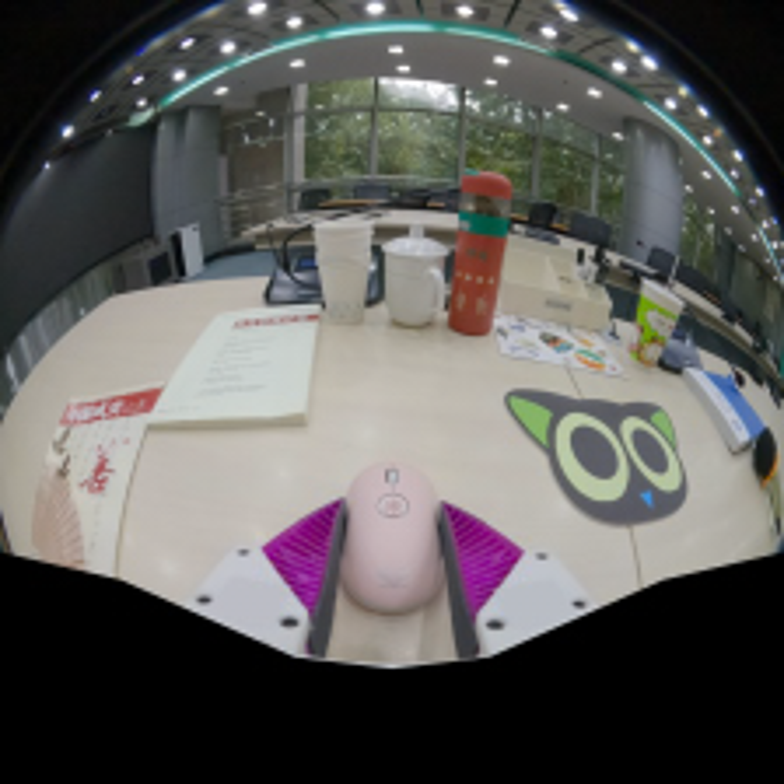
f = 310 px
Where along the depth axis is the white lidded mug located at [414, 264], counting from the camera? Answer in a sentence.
The white lidded mug located at [414, 264] appears at a camera distance of 349 millimetres.
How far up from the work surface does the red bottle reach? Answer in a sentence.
In this pose, the height of the red bottle is 211 millimetres.
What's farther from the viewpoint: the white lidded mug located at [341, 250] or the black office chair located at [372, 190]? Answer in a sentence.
Out of the white lidded mug located at [341, 250] and the black office chair located at [372, 190], the one further from the camera is the black office chair.
